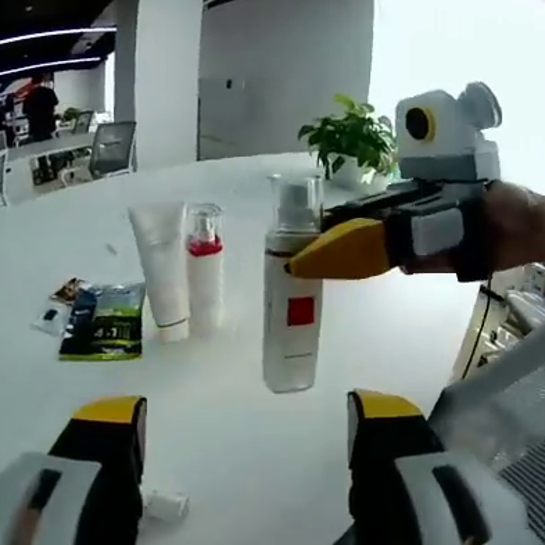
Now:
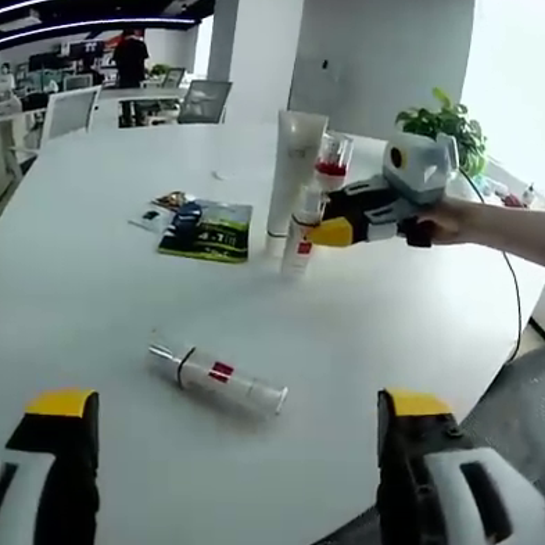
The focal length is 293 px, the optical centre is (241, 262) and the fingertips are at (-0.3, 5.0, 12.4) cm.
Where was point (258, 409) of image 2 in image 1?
[165, 514]
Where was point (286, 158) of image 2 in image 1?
[149, 254]
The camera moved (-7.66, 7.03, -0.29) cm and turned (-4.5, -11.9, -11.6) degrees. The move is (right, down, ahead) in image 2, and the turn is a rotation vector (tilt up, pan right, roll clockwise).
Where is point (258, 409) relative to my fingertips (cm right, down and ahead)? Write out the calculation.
In image 1: (165, 514)
Lens distortion: too large to triangulate
Depth by eye ≈ 20.0 cm
Right of the camera ≈ 1.3 cm
Down from the camera ≈ 11.1 cm
From the fingertips = (right, down, depth) - fingertips = (1.3, 11.1, 20.0) - (-0.3, 5.0, 12.4) = (1.6, 6.1, 7.6) cm
Would closing now pinch that exact spot? no
